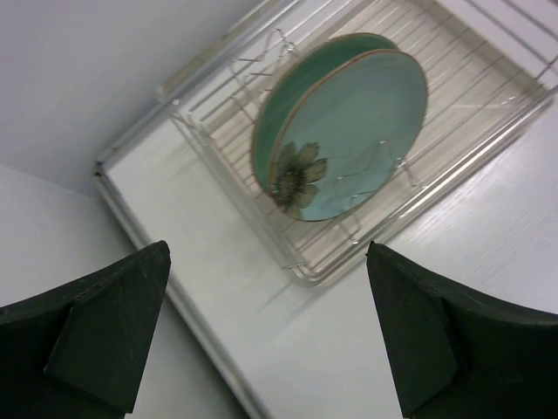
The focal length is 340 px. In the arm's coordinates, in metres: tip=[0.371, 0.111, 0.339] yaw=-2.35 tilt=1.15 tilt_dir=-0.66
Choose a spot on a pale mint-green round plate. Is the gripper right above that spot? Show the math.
Pale mint-green round plate: pixel (347, 133)
Where the gripper would land: (339, 285)
Error right in the picture ≈ 0.030 m
Error up in the picture ≈ 0.146 m
Picture right, in the arm's axes = (cos(yaw), sin(yaw)) = (cos(-2.35), sin(-2.35)) = (-0.703, -0.711)
Picture up, in the arm's axes = (-sin(yaw), cos(yaw)) = (0.711, -0.703)
Move = error right · picture right + error up · picture up = 0.030 · (-0.703, -0.711) + 0.146 · (0.711, -0.703) = (0.083, -0.124) m
Goal = tip + move = (0.371, 0.111) + (0.083, -0.124) = (0.454, -0.013) m
Length of the move = √(0.083² + (-0.124)²) = 0.149 m
Lined up (within 0.02 m)? 0.149 ≥ 0.02, so no
